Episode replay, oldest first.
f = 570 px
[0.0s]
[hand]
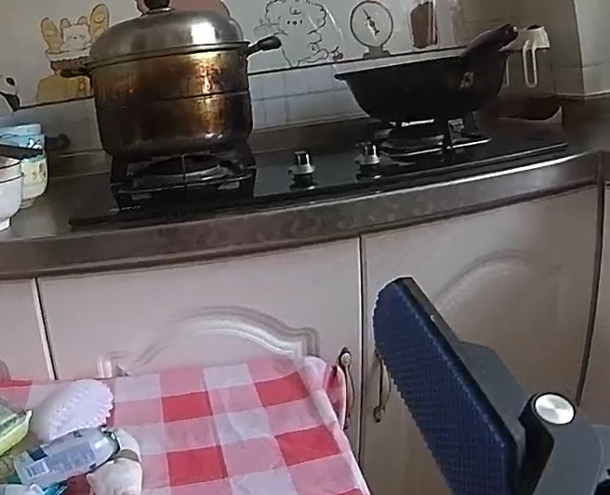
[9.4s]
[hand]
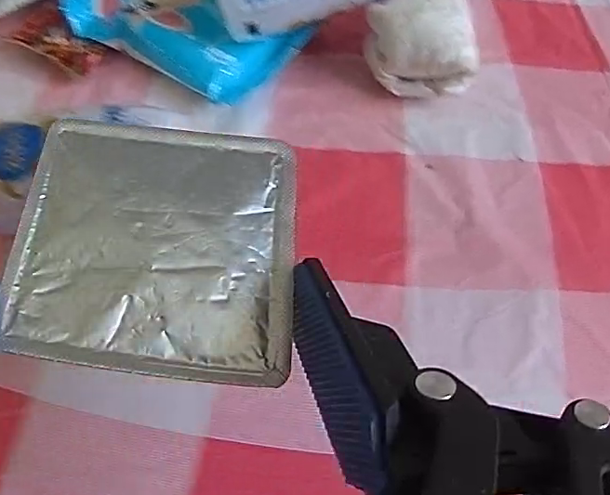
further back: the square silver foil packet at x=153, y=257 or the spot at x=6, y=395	spot at x=6, y=395
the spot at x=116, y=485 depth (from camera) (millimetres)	152
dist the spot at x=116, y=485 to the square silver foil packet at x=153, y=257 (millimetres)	79
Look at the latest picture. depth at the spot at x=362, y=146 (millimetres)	220
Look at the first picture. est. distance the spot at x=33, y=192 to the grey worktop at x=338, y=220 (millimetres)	457
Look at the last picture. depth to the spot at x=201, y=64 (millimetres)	222
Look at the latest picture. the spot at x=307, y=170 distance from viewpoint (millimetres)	214
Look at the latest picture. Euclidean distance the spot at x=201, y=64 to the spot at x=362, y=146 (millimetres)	74
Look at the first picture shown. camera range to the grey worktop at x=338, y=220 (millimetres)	690
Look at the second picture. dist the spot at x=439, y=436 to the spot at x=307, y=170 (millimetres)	150
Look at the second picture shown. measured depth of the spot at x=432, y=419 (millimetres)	80
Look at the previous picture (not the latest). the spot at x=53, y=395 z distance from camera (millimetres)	552
